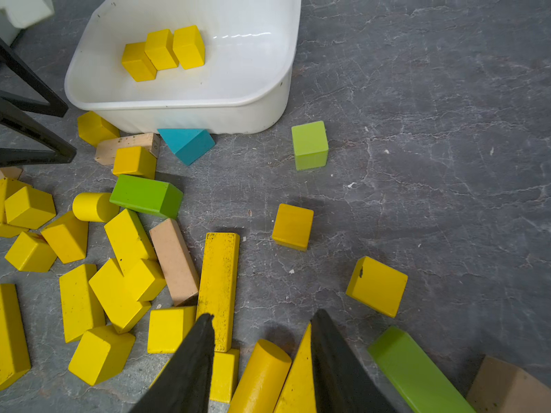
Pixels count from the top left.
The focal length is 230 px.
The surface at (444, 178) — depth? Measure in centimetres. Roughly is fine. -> 22
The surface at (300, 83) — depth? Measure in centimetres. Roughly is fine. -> 27
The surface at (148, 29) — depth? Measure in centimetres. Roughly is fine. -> 29
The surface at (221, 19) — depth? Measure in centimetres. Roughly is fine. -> 30
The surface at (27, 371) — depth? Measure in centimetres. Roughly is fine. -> 21
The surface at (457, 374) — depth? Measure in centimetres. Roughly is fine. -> 18
